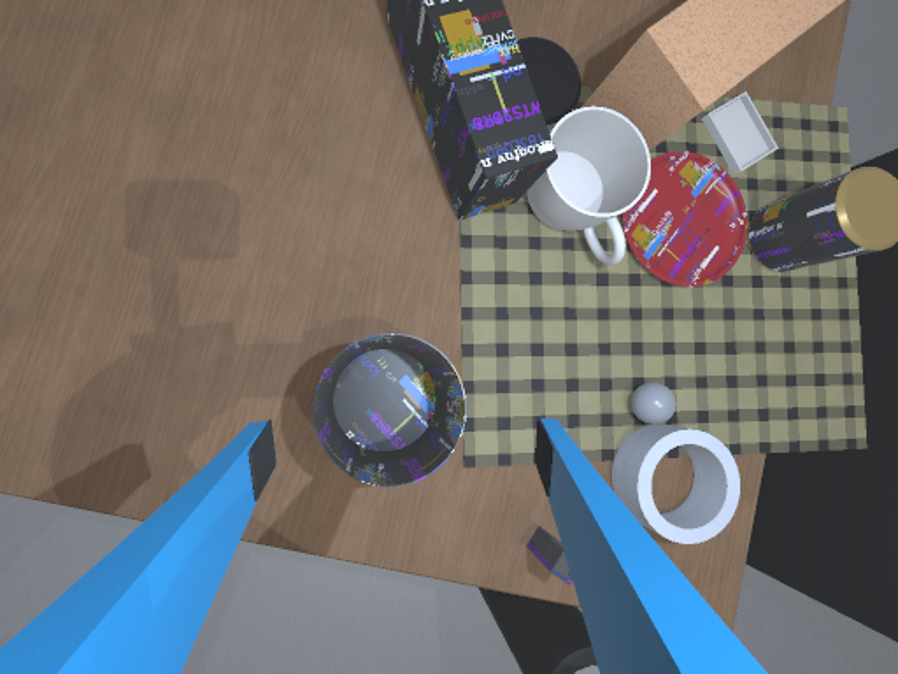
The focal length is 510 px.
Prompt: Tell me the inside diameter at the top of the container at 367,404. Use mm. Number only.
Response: 106

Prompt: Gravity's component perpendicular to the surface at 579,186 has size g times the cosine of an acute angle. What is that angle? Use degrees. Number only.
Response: 0

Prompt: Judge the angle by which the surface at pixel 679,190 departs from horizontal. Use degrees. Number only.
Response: 0

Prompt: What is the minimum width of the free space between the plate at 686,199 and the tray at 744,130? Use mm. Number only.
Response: 14

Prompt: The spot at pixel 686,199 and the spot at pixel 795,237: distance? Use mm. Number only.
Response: 106

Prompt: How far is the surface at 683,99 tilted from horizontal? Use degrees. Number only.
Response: 89

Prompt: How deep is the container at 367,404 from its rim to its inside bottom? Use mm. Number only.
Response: 105

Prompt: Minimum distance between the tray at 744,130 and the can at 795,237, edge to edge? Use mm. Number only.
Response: 44

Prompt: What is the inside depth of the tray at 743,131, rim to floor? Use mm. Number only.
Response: 8

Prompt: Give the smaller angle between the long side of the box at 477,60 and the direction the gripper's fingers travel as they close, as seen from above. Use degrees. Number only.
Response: 70

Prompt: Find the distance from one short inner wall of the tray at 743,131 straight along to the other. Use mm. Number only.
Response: 64

